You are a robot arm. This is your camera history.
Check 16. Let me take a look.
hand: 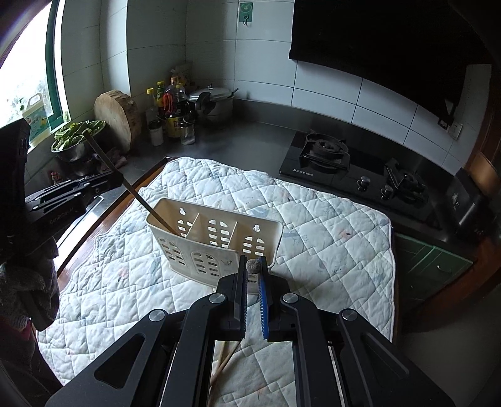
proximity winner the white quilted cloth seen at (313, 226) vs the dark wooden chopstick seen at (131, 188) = The dark wooden chopstick
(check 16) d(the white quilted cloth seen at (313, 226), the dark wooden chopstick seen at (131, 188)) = 39.7 cm
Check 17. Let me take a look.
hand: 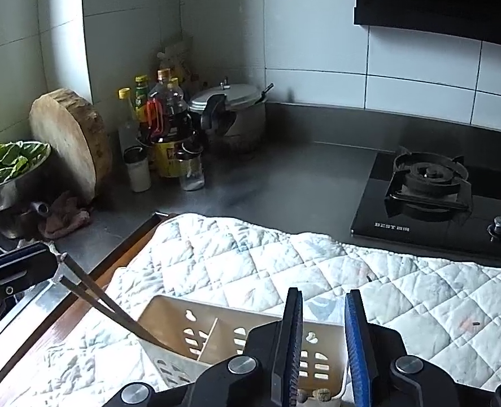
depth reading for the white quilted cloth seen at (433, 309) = 44.1 cm
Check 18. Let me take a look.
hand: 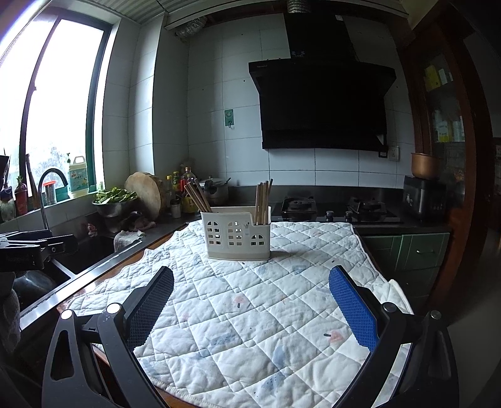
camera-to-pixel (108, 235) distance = 81.6 cm
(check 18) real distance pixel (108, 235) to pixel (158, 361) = 85.7 cm
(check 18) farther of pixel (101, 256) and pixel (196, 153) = Pixel (196, 153)
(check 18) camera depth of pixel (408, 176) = 87.7 cm
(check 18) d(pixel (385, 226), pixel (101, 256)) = 149.3 cm
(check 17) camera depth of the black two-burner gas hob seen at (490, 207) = 68.7 cm
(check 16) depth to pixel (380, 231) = 44.5 cm
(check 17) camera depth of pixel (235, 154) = 103.6 cm
